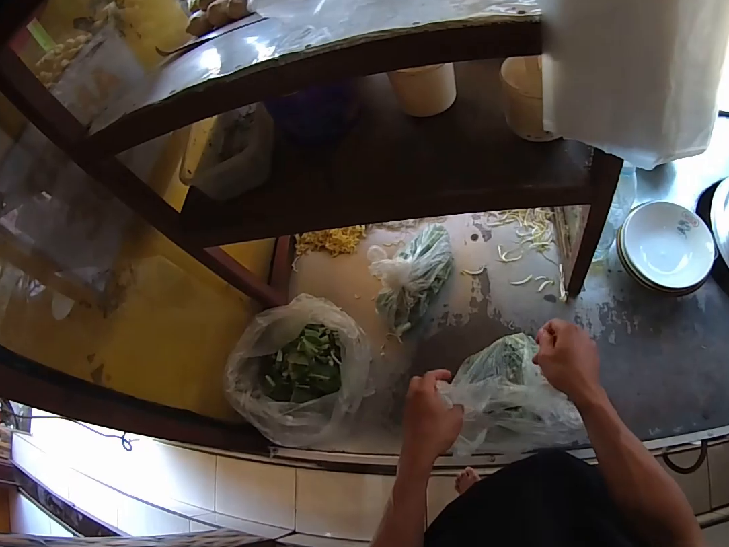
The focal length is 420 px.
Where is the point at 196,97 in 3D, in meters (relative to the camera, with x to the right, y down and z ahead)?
(-0.143, -0.140, 0.298)

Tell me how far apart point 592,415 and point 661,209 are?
1.314ft

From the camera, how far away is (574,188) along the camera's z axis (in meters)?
0.381

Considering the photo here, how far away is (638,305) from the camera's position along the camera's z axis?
57.2cm

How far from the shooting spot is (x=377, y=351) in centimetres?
68.2

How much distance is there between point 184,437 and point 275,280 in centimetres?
34.3

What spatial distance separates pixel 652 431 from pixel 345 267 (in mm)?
608

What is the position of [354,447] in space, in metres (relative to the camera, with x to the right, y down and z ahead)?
(-0.025, 0.288, 0.651)

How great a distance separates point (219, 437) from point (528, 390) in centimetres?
51.6

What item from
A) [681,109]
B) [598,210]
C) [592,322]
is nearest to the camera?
[681,109]

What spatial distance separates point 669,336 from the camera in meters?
0.528

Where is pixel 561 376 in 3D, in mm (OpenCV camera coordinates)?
(219, 118, 422)

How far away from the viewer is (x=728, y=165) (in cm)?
62.4

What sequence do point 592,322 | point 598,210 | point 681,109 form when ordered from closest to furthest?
point 681,109, point 598,210, point 592,322

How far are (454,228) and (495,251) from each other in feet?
0.287

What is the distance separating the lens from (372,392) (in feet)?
2.180

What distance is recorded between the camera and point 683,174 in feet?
2.205

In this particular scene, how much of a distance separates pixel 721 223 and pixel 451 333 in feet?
1.726

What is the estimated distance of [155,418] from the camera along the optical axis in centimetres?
62.4

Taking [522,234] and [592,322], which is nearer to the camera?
[592,322]

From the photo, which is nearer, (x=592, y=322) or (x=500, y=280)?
(x=592, y=322)

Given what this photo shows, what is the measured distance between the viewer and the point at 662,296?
558mm

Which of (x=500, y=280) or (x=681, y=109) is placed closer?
(x=681, y=109)
